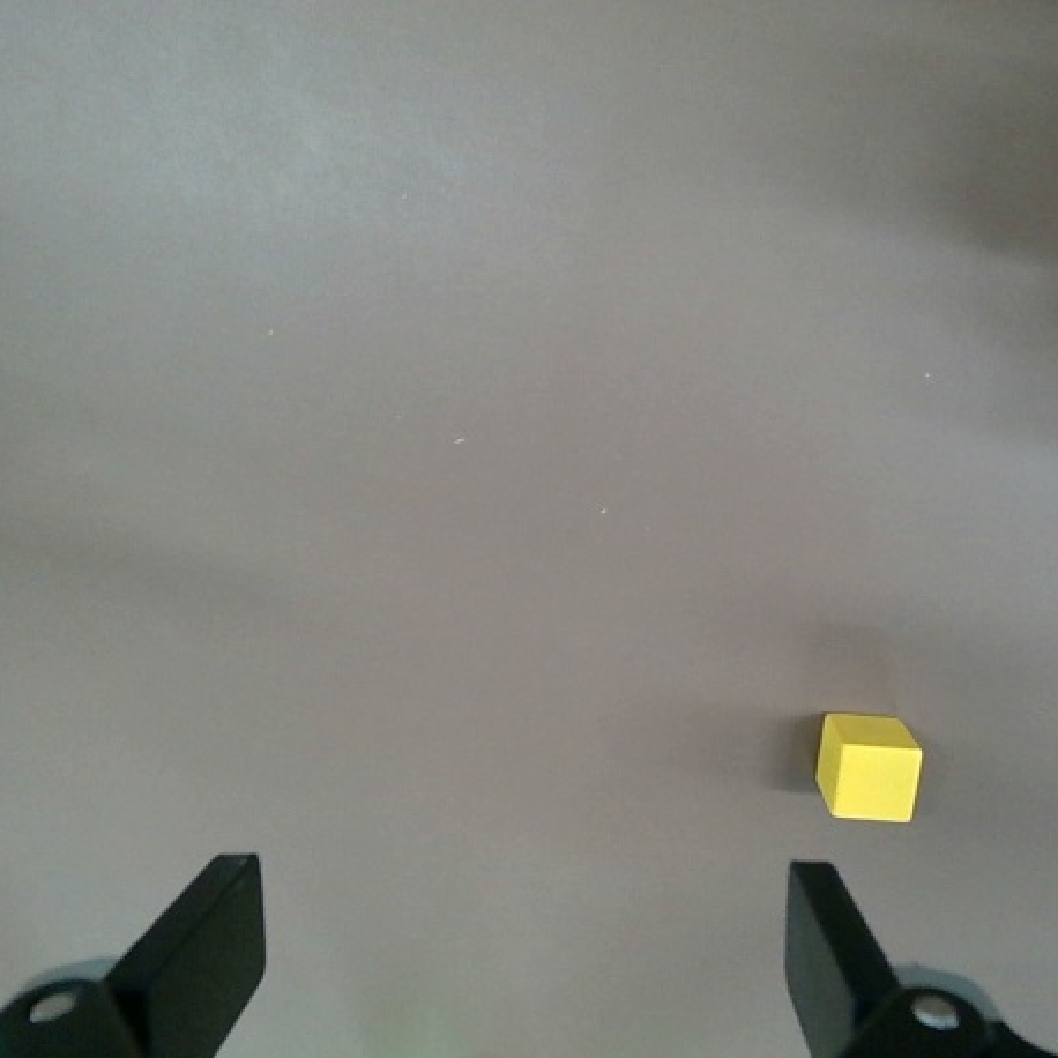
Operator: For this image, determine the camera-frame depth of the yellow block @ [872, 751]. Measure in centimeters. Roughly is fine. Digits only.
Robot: 55
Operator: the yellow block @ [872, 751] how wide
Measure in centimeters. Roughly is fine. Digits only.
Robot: 6
